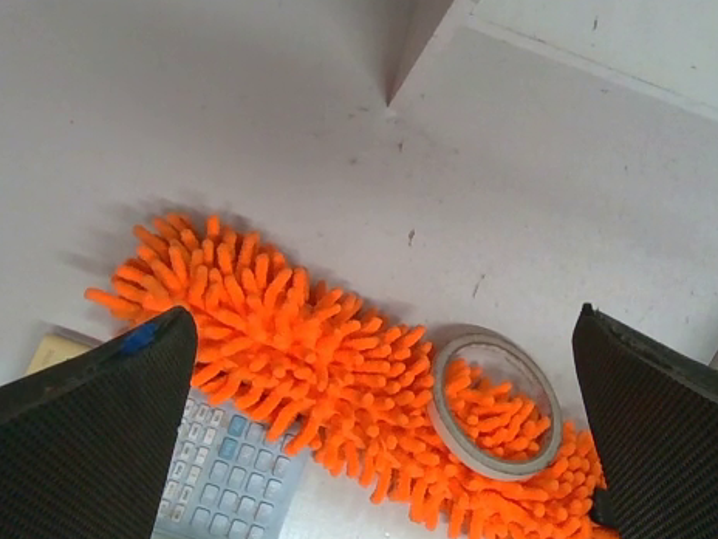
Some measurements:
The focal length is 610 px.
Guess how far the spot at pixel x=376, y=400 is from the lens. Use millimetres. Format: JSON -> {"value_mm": 347}
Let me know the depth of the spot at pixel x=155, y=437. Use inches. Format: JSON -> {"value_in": 5.0}
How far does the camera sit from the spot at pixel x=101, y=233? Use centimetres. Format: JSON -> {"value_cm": 36.7}
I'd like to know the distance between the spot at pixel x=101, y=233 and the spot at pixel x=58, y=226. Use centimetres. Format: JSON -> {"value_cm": 2.4}
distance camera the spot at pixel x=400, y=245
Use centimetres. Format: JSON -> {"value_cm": 40.1}
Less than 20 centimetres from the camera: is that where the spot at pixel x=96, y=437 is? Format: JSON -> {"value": true}
